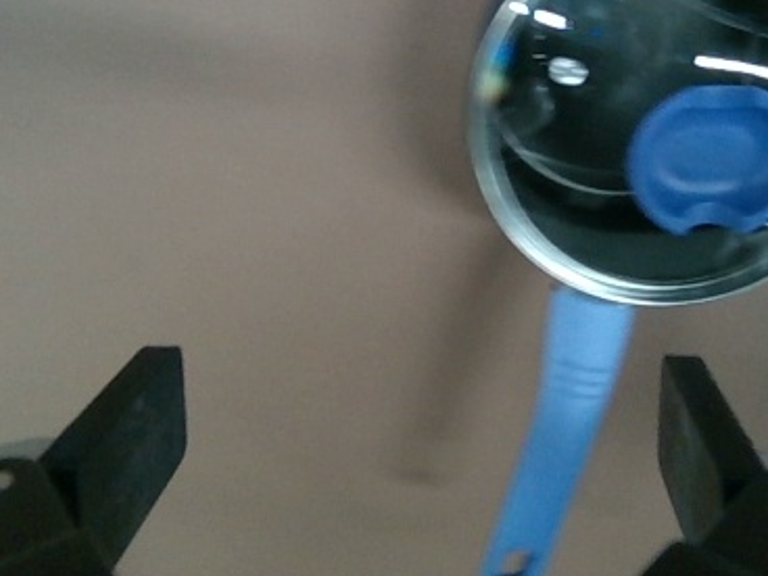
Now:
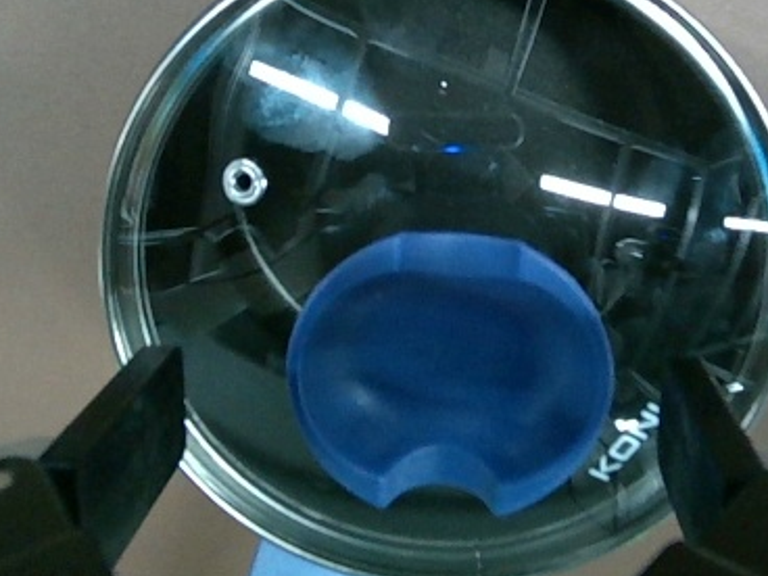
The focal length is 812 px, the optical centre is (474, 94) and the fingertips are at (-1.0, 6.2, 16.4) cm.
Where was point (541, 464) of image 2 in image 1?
[764, 205]
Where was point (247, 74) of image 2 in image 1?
[551, 10]
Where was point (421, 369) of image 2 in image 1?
[701, 161]
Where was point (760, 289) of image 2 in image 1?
out of view
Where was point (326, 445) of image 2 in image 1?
[652, 206]
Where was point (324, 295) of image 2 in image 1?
[646, 126]
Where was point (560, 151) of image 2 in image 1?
[711, 39]
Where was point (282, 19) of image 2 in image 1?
out of view
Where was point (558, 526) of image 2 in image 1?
[764, 254]
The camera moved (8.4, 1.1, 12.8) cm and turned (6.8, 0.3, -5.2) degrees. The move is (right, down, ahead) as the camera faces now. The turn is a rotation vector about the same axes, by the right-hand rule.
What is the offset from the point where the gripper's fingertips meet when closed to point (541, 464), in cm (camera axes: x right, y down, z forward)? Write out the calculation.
In image 1: (764, 205)
Lens distortion: small
With the camera's turn undone = (764, 205) rotated by (-6.8, -0.3, 5.2) degrees = (751, 331)
Parallax in x = 751 - 541 = 210 px
Pixels from centre = 751 - 474 = 277 px
Depth = (focal length · move right - pixels from centre · move ahead) / parallax = (812 · 8.4 - 277 · 12.8) / 210 = (6820.8 - 3545.6) / 210 = 3275.2 / 210 = 15.6 cm
Right of the camera = (x - centre x) · depth / focal length = (541 - 474) · 15.6 / 812 = 1.3 cm
Down from the camera = (y - centre y) · depth / focal length = (464 - 94) · 15.6 / 812 = 7.1 cm
From the fingertips = (right, down, depth) - fingertips = (1.3, 7.1, 15.6) - (-1.0, 6.2, 16.4) = (2.3, 0.9, -0.8) cm
If I closed now, would that point be between the fingertips? maybe
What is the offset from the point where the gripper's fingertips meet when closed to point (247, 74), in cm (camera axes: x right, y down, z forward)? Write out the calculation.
In image 1: (551, 10)
Lens distortion: small
With the camera's turn undone = (551, 10) rotated by (-6.8, -0.3, 5.2) degrees = (549, 114)
Parallax in x = 549 - 247 = 302 px
Pixels from centre = 549 - 474 = 75 px
Depth = (focal length · move right - pixels from centre · move ahead) / parallax = (812 · 8.4 - 75 · 12.8) / 302 = (6820.8 - 960) / 302 = 5860.8 / 302 = 19.4 cm
Right of the camera = (x - centre x) · depth / focal length = (247 - 474) · 19.4 / 812 = -5.4 cm
Down from the camera = (y - centre y) · depth / focal length = (74 - 94) · 19.4 / 812 = -0.5 cm
From the fingertips = (right, down, depth) - fingertips = (-5.4, -0.5, 19.4) - (-1.0, 6.2, 16.4) = (-4.4, -6.7, 3.0) cm
If I closed now, would that point be between the fingertips? no
